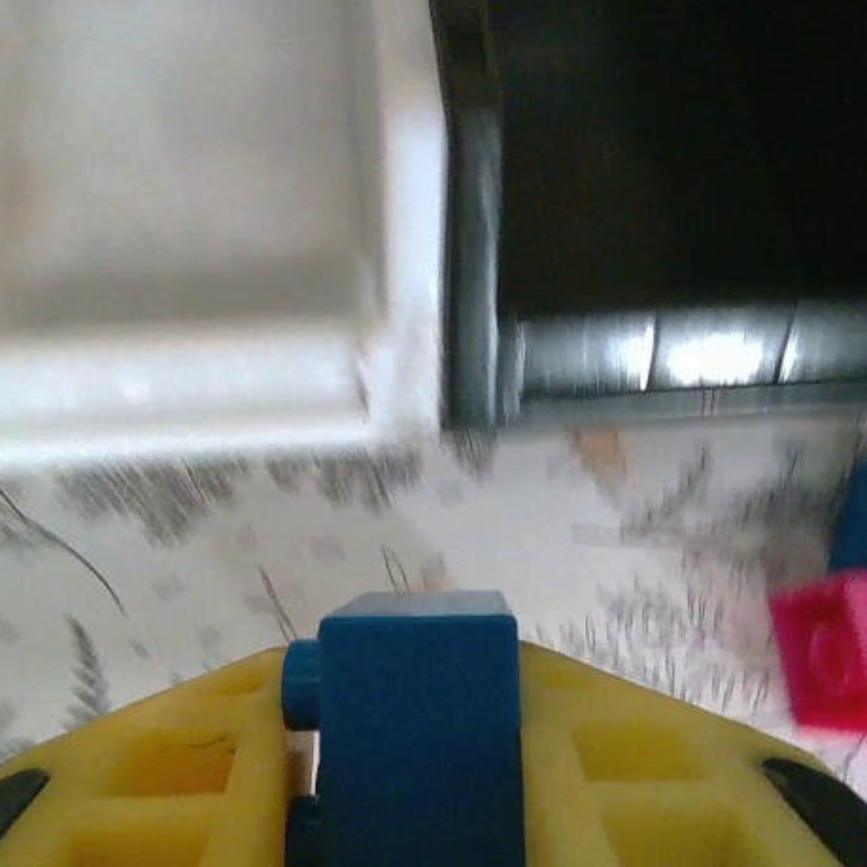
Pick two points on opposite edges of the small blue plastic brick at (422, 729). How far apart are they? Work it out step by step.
Real size ≈ 1.9 cm
Edges: (321, 733), (519, 727)
Size in pixels = sqrt((519 - 321)^2 + (733 - 727)^2) = 198 px
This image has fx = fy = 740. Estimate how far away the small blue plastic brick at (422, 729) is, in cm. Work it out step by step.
Depth = focal length * real size / size in pixels = 740 * 1.9 / 198 = 7.1 cm
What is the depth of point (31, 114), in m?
0.21
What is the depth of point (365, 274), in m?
0.20
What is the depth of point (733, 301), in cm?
15.4
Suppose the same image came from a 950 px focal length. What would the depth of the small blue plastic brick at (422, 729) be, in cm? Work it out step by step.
Depth = focal length * real size / size in pixels = 950 * 1.9 / 198 = 9.1 cm
